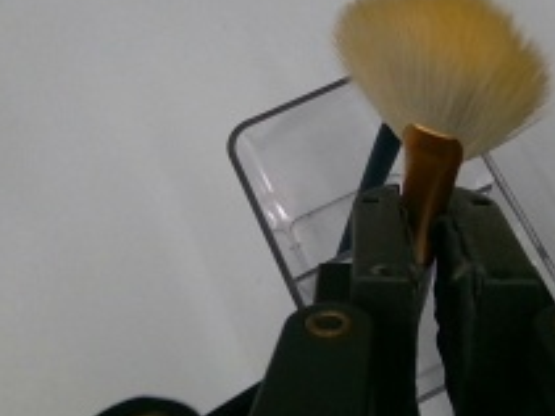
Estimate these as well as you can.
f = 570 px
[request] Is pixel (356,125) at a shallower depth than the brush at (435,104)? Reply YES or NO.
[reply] NO
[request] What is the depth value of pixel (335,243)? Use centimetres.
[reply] 24.3
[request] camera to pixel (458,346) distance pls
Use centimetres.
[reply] 7.9
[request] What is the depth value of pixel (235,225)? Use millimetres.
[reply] 255
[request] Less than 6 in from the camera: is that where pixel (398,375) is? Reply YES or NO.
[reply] YES
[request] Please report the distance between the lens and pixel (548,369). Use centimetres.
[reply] 6.2
